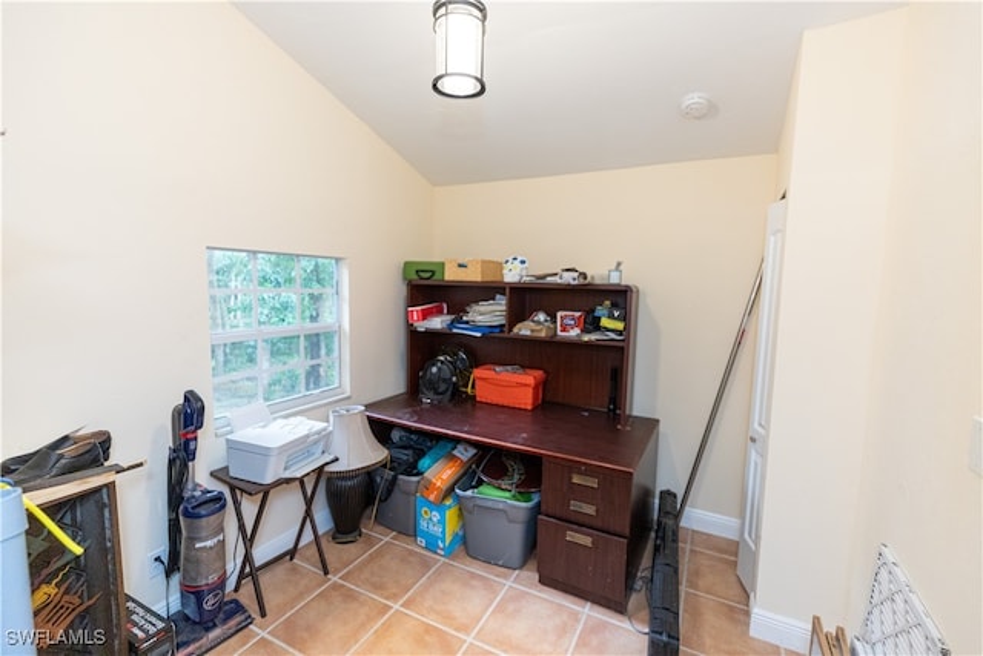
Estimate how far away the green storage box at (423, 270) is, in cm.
296.3
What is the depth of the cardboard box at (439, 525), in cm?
247.3
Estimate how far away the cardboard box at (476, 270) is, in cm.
283.4
